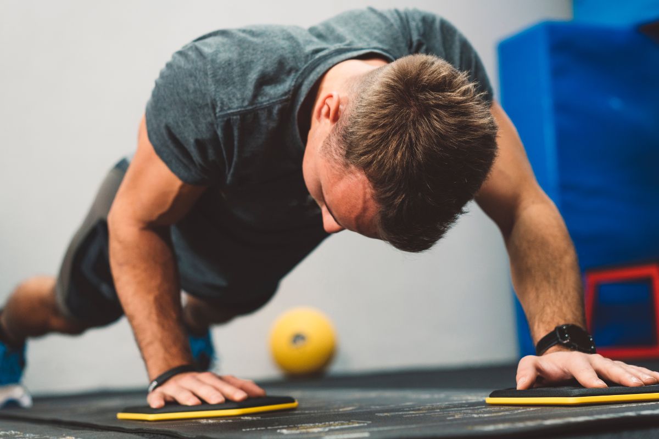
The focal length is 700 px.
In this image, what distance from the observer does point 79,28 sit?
123 inches

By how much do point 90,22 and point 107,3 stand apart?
13cm

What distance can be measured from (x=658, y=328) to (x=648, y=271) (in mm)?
412

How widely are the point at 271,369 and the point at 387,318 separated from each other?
70 centimetres

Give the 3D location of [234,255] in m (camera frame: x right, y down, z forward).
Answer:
(-0.22, 0.08, 1.63)

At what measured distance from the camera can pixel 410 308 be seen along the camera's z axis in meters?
3.76

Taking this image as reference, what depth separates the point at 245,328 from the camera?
11.0ft

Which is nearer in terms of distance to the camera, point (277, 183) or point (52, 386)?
point (277, 183)

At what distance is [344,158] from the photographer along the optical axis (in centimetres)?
101

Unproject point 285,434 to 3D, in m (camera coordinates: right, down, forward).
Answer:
(-0.05, 0.26, 0.84)

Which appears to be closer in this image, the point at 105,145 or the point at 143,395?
the point at 143,395

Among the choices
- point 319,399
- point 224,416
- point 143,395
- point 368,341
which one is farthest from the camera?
point 368,341

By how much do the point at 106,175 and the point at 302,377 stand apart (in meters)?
1.81

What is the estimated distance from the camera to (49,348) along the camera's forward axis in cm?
301

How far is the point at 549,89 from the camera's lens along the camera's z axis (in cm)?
356

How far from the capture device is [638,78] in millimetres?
3854

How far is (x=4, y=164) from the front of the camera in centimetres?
298

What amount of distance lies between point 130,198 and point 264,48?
1.32ft

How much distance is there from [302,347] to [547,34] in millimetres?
2004

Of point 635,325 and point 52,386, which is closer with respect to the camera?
point 52,386

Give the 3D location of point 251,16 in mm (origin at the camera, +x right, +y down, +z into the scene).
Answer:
(-385, -1002, 3461)

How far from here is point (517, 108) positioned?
12.5 ft

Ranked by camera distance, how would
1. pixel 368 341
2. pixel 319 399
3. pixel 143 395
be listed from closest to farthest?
pixel 319 399 → pixel 143 395 → pixel 368 341
